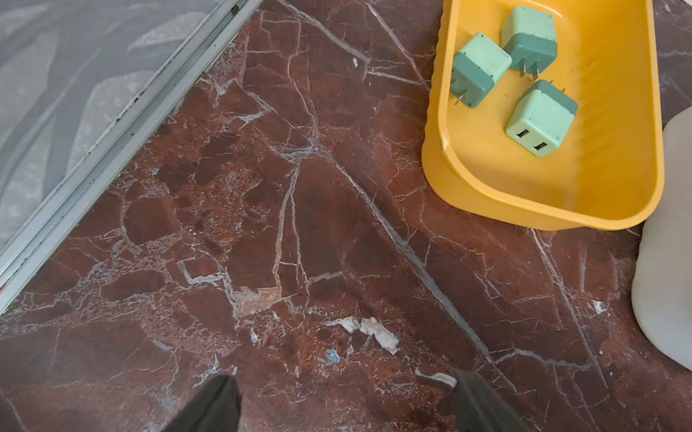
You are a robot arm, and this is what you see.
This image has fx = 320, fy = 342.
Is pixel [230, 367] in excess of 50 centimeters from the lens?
Nope
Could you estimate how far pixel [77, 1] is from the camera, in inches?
Pixel [77, 1] sits about 8.6 inches away.
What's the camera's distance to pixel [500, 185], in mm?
270 millimeters from the camera.
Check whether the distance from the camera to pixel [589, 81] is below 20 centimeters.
Nope
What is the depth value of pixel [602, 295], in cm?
Estimated at 26.4 centimeters.
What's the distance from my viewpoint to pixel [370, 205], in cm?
Maybe 25.5 centimeters.
